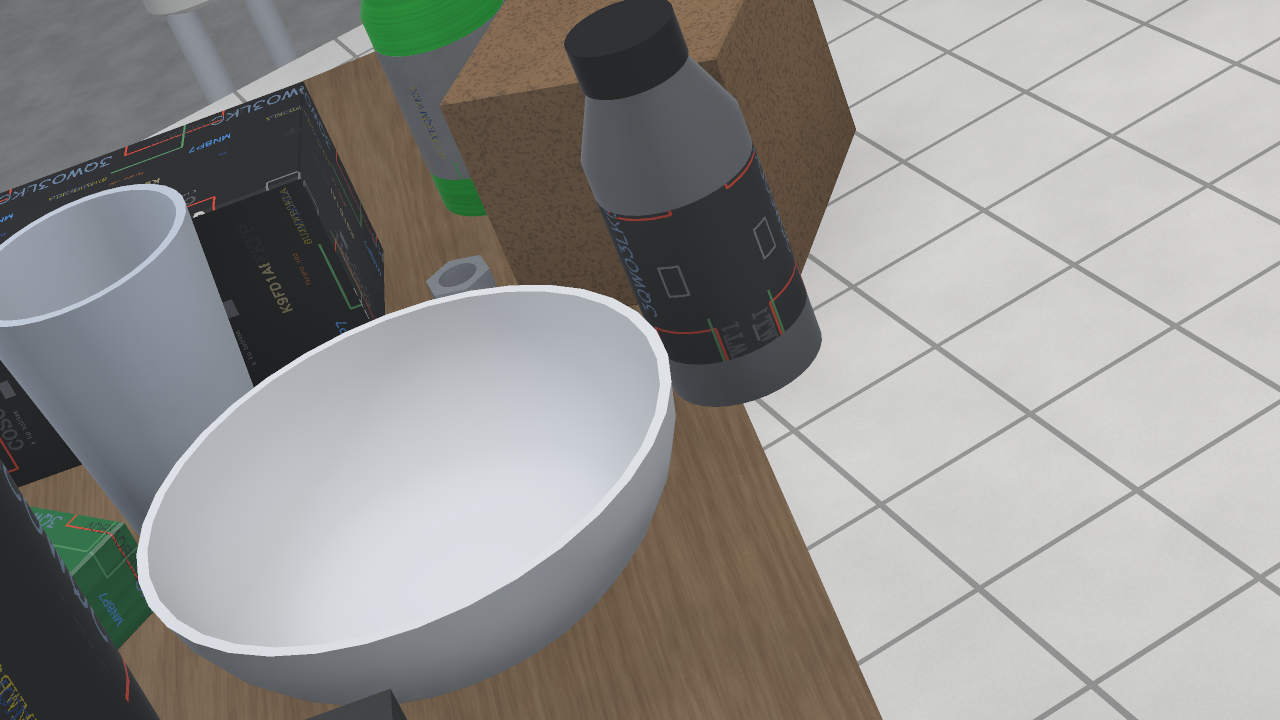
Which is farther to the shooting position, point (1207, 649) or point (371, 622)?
point (371, 622)

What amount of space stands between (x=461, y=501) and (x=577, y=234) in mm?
97

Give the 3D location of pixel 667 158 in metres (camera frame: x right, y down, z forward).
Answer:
(0.007, -0.052, 0.611)

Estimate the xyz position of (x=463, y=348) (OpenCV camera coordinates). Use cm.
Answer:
(-4.9, -0.3, 65.6)

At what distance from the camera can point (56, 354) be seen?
64.2cm

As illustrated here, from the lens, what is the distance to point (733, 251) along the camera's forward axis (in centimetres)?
62.7

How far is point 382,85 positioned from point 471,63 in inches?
8.43

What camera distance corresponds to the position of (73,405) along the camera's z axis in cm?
65.6

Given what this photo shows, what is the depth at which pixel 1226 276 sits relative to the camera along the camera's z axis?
0.625m

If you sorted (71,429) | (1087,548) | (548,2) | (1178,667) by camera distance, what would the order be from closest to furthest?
(1178,667) < (1087,548) < (71,429) < (548,2)

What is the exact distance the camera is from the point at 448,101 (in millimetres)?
685

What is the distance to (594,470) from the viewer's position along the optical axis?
24.85 inches

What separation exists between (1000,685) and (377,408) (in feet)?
0.692

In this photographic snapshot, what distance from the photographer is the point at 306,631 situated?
24.39 inches

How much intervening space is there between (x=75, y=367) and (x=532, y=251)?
143mm

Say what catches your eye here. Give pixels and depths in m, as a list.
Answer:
- bottle (689,209): 0.618 m

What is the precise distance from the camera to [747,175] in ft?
2.050

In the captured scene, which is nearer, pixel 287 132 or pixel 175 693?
pixel 175 693
